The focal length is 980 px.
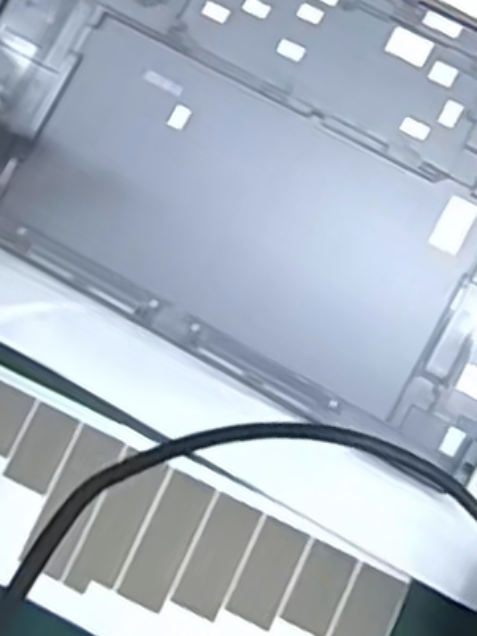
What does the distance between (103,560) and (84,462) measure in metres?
0.041

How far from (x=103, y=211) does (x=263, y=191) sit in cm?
6.5

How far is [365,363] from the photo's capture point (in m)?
0.384

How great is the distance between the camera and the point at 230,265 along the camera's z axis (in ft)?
1.277

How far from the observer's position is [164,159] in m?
0.392

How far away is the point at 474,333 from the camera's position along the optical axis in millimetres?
377

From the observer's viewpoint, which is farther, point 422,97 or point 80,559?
point 80,559

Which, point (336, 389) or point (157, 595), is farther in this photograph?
point (157, 595)

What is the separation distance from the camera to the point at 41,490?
0.429 m

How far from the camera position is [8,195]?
1.301 ft

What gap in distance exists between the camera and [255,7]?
1.271ft

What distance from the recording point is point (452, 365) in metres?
0.379

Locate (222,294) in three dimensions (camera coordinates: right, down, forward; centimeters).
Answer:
(-0.6, -1.0, 38.9)

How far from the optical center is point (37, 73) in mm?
394

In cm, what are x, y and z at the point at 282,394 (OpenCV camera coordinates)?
(1.7, 2.9, 38.1)

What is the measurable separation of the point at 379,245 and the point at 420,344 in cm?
4.2

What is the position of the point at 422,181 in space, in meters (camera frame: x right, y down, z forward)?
(0.072, -0.054, 0.382)

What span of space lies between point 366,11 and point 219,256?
114 millimetres

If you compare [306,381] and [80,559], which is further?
[80,559]

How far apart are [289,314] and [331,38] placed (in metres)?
0.112

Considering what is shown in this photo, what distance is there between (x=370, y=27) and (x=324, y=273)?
0.100 meters
